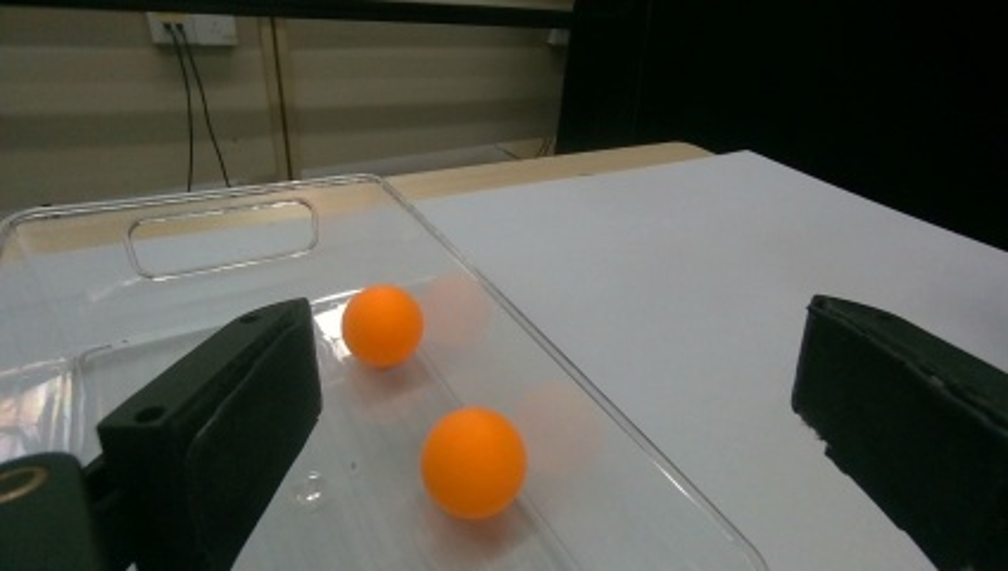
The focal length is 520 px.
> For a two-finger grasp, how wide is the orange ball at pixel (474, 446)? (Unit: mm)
39 mm
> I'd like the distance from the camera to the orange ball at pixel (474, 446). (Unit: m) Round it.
0.19 m
